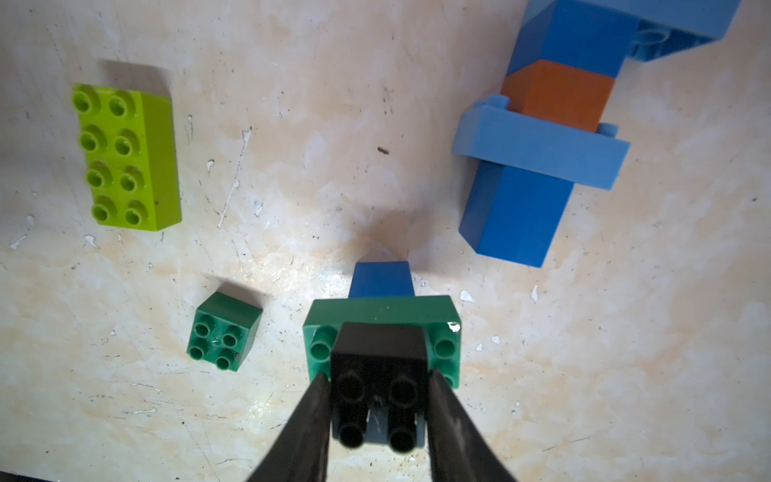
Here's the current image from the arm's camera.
Input: What's the remaining forward stroke to the blue brick near (382, 279)?
Output: 5.3 cm
Input: What is the projected distance from the fingertips to the green oblong brick near (382, 311) along the approach direction?
Output: 2.2 cm
Input: I need to point straight at the blue brick near (382, 279). How much left/right, how much up/down?
Output: Right: 0.2 cm, up: 0.4 cm
Input: Find how much the green oblong brick near (382, 311) is above or below the end effector axis, per the wrist camera.
Output: Up: 1.2 cm
